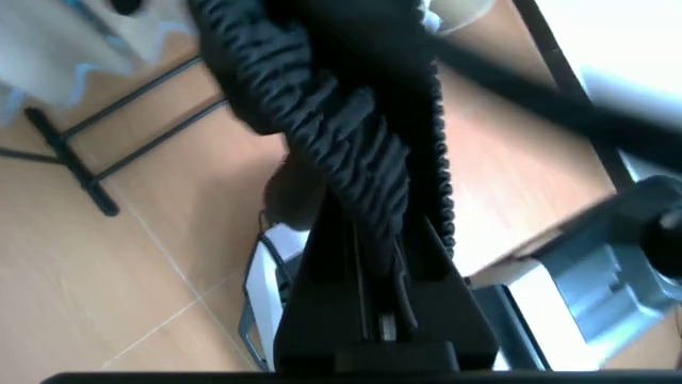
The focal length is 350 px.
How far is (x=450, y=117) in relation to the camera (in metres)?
1.370

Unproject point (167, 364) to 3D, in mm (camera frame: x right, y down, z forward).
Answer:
(-565, 575, 1154)

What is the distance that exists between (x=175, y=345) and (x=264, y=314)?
422 mm

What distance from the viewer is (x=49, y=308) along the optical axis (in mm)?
1094

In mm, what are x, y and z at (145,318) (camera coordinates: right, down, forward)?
(-636, 420, 1150)

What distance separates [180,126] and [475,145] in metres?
1.101

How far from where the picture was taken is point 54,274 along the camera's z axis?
3.614 feet

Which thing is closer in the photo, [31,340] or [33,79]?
[33,79]

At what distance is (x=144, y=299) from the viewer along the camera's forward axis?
1.151m

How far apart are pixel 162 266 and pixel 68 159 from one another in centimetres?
44.0

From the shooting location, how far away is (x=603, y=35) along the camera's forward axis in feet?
4.107

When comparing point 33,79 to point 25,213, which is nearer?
point 33,79

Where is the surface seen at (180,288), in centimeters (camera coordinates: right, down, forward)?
(-52.9, 32.7, 117.5)

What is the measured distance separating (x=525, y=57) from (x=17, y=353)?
6.879 ft

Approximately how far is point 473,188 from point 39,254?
1521 mm

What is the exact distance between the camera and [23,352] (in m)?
1.076

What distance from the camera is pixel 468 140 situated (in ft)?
4.549

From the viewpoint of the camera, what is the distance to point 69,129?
3.620ft

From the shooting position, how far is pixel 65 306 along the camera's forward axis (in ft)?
3.621

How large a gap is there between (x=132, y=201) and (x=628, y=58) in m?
1.787
